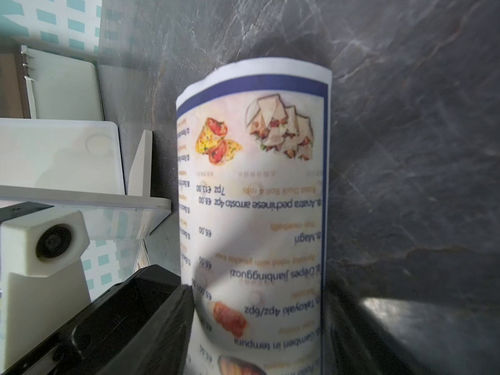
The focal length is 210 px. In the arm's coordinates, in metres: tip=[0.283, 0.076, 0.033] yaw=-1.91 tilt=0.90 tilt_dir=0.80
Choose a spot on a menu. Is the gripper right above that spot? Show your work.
Menu: pixel (254, 120)
Spot straight below the gripper: (256, 301)
Error right in the image ≈ 0.007 m
Error up in the image ≈ 0.073 m
Image right, in the arm's axes = (cos(yaw), sin(yaw)) = (cos(-1.91), sin(-1.91)) = (-0.333, -0.943)
Image up, in the arm's axes = (-sin(yaw), cos(yaw)) = (0.943, -0.333)
Move = error right × image right + error up × image up = 0.007 × (-0.333, -0.943) + 0.073 × (0.943, -0.333) = (0.067, -0.031) m
Goal = tip + move = (0.283, 0.076) + (0.067, -0.031) = (0.350, 0.045) m
Distance to move = √(0.067² + (-0.031)²) = 0.074 m
Lined up (within 0.02 m)? 0.074 ≥ 0.02, so no
